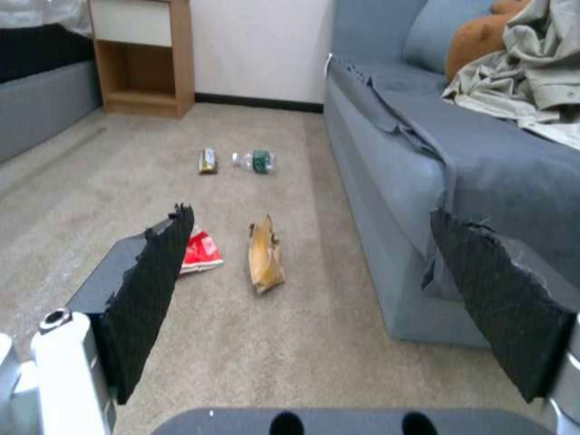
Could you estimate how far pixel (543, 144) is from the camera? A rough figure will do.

Roughly 22 inches from the viewpoint.

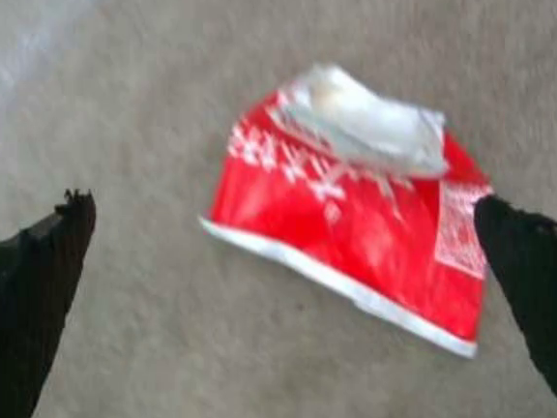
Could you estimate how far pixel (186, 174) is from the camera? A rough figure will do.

Roughly 13 inches from the viewpoint.

